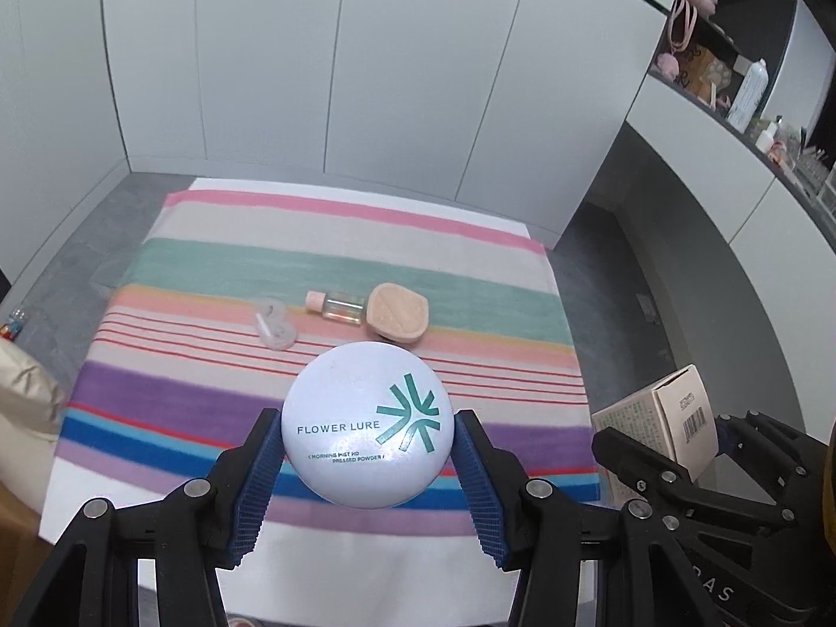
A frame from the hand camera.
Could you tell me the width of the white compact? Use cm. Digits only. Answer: 5.5
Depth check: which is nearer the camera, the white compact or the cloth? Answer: white compact
